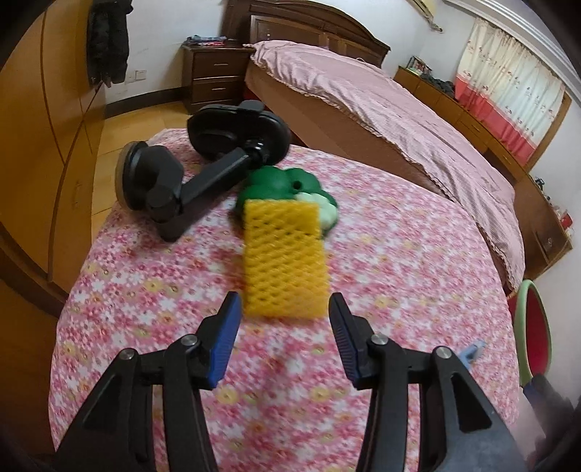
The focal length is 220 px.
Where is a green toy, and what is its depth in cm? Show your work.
Position in the image: (269, 182)
Edge pixels: (243, 188), (337, 207)
Span in pixels = √((337 - 243)² + (207 - 188)²) = 96 px
True span ≈ 8.3 cm
Depth = focal length × true span / span in pixels = 220 × 8.3 / 96 = 19.0 cm
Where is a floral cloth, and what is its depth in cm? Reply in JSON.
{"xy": [410, 264], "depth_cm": 21.5}
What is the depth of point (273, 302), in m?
0.139
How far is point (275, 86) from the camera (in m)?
1.067
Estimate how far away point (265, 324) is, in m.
0.146
